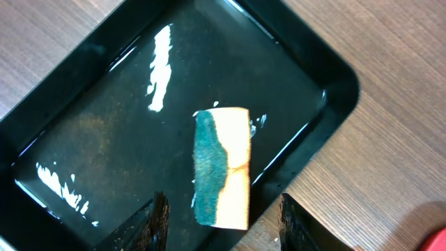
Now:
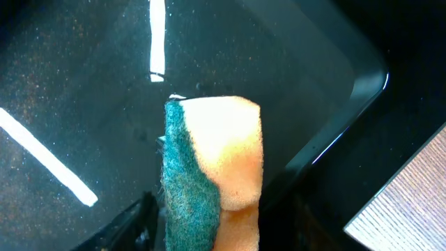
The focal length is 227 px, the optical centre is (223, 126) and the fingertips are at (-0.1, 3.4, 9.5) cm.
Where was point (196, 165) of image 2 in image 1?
[217, 139]
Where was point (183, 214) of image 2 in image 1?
[207, 171]
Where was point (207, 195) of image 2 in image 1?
[221, 157]
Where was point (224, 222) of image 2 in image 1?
[229, 174]
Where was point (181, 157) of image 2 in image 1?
[208, 137]
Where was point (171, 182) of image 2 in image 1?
[200, 154]
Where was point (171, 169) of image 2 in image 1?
[200, 146]
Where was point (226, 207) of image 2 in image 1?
[231, 165]
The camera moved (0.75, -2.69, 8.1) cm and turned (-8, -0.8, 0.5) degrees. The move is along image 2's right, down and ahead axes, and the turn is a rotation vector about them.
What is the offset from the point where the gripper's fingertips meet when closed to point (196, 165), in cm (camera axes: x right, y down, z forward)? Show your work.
In image 1: (217, 139)
Lens distortion: small
With the camera's turn undone = (217, 139) rotated by (8, 0.8, -0.5) degrees = (220, 107)
Parallax in y = 107 - 165 = -58 px
Pixels from centre = 107 - 126 = -19 px
Depth = (focal length * move down - pixels from centre * move ahead) / parallax = (227 * (-2.69) - (-19) * 8.1) / (-58) = (-610.63 - (-153.9)) / (-58) = -456.73 / (-58) = 7.9 cm
Right of the camera = (x - centre x) * depth / focal length = (196 - 223) * 7.9 / 227 = -0.9 cm
Down from the camera = (y - centre y) * depth / focal length = (165 - 126) * 7.9 / 227 = 1.4 cm
From the fingertips = (right, down, depth) - fingertips = (-0.9, 1.4, 7.9) - (-0.1, 3.4, 9.5) = (-0.8, -2.0, -1.6) cm
Is that point where the fingertips would close? no
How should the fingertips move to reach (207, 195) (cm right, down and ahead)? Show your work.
In image 1: (221, 157)
Lens distortion: small
With the camera's turn undone = (221, 157) rotated by (8, 0.8, -0.5) degrees = (224, 125)
Parallax in y = 125 - 195 = -70 px
Pixels from centre = 125 - 126 = -1 px
Depth = (focal length * move down - pixels from centre * move ahead) / parallax = (227 * (-2.69) - (-1) * 8.1) / (-70) = (-610.63 - (-8.1)) / (-70) = -602.53 / (-70) = 8.6 cm
Right of the camera = (x - centre x) * depth / focal length = (207 - 223) * 8.6 / 227 = -0.6 cm
Down from the camera = (y - centre y) * depth / focal length = (195 - 126) * 8.6 / 227 = 2.6 cm
From the fingertips = (right, down, depth) - fingertips = (-0.6, 2.6, 8.6) - (-0.1, 3.4, 9.5) = (-0.5, -0.8, -0.9) cm
Is that point where the fingertips would close? maybe
